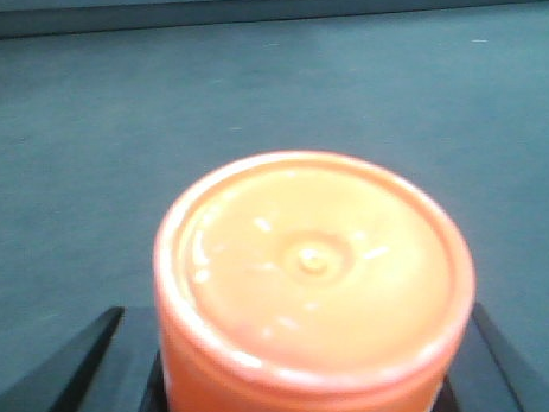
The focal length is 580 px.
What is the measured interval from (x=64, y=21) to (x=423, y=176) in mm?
599

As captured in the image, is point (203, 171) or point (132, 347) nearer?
point (132, 347)

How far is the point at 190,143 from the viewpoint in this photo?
700 millimetres

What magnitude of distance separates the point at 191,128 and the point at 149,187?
0.114m

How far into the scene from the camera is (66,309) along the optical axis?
1.722ft

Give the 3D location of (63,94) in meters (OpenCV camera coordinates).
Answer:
(-0.280, -0.149, 0.783)

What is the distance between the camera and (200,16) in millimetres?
914

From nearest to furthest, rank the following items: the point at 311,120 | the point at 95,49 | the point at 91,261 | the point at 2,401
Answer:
the point at 2,401, the point at 91,261, the point at 311,120, the point at 95,49

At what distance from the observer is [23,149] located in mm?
698

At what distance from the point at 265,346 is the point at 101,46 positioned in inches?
34.53

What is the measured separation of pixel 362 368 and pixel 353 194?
3.4 centimetres

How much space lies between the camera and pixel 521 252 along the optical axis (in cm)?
56.5

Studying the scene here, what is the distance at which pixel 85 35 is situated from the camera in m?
0.909

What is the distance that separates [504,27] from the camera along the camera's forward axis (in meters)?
0.901

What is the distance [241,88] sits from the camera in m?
0.788

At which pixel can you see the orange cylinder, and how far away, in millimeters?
[316, 308], 86 millimeters

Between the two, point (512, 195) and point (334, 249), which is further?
point (512, 195)

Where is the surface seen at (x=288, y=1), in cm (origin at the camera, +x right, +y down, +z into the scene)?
(2.3, -32.3, 91.5)
